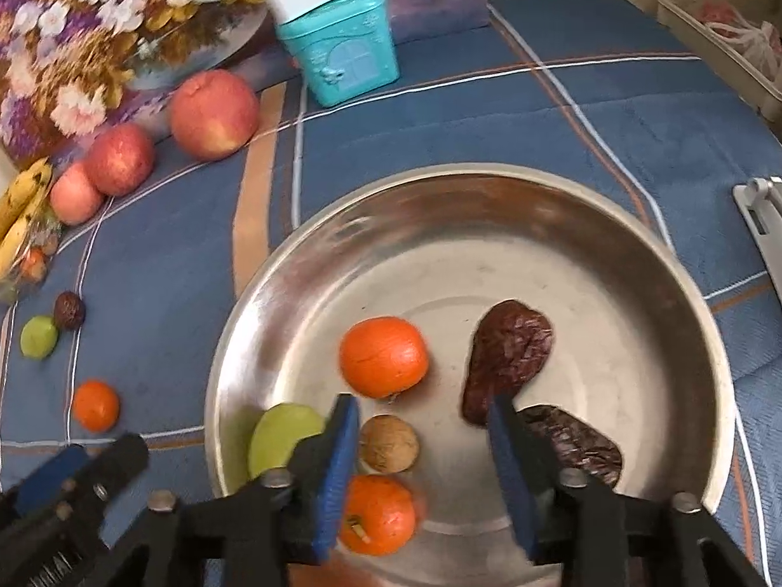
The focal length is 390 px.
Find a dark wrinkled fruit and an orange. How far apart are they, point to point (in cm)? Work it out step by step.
Dark wrinkled fruit: at (512, 343), depth ~ 15.0 cm
Orange: at (382, 357), depth ~ 15.1 cm
Difference across the image ~ 5.1 cm
Depth difference = 15.1 - 15.0 = 0.1 cm
Straight-line distance = sqrt(difference across the image**2 + depth difference**2) = sqrt(5.1**2 + 0.1**2) = 5.1 cm
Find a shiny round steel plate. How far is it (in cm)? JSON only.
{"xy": [427, 248], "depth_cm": 20.3}
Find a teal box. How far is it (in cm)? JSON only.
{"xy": [343, 47], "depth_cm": 23.4}
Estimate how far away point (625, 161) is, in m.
0.210
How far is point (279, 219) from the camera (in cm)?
22.6
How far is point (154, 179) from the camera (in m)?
0.294
